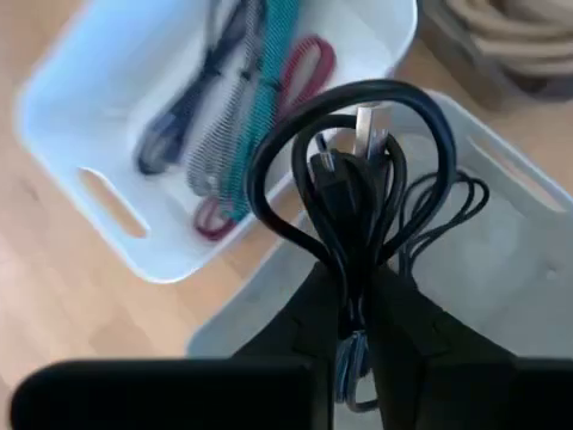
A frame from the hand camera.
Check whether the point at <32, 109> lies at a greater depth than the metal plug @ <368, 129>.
yes
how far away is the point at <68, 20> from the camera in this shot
31.4 centimetres
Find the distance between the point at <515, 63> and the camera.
18.1 centimetres
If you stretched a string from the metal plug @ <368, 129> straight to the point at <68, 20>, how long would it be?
31.6 centimetres
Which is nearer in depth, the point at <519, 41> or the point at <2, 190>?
the point at <519, 41>
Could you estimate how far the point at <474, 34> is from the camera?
18.8 centimetres
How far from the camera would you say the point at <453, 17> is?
18.6 centimetres
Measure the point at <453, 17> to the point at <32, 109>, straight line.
23.8 centimetres
